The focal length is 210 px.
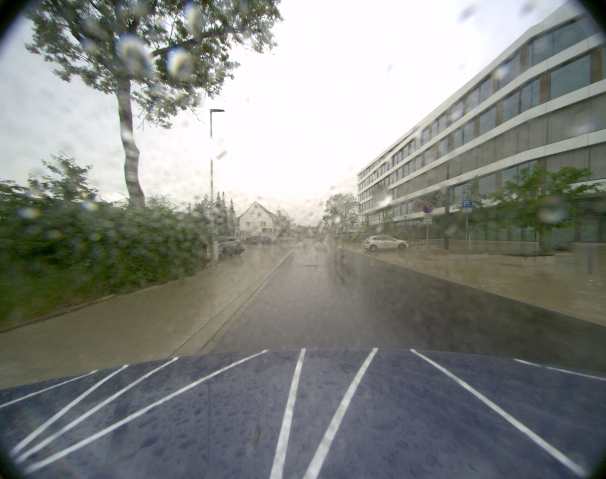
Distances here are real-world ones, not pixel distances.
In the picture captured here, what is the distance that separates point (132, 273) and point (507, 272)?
14179mm

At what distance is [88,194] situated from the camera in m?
7.00

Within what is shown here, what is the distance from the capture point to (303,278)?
8.79m

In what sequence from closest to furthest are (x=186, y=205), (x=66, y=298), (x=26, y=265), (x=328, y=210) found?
(x=66, y=298)
(x=26, y=265)
(x=328, y=210)
(x=186, y=205)

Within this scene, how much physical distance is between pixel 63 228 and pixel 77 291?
7.95 ft

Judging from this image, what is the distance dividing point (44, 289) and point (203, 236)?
212 inches

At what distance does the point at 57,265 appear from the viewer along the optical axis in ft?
20.1

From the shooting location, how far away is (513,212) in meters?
14.2

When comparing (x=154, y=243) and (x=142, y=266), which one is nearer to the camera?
(x=142, y=266)

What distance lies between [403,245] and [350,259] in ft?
24.2

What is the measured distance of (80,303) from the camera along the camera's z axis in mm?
4863

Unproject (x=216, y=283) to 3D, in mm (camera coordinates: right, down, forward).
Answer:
(-3197, 1512, 7758)

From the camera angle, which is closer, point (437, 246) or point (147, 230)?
point (147, 230)

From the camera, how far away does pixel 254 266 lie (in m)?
12.4

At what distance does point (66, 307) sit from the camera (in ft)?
15.1

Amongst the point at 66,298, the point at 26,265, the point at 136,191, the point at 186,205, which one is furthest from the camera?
the point at 186,205

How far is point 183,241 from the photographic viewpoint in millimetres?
7842

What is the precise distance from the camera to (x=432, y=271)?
925cm

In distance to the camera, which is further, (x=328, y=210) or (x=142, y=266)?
(x=328, y=210)

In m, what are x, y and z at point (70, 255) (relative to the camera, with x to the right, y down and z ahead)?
(-6.68, 0.38, 6.07)

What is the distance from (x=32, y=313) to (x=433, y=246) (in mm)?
24389

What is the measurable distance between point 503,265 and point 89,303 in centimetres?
1484

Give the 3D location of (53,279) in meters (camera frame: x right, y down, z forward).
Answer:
(-6.52, 0.98, 5.53)
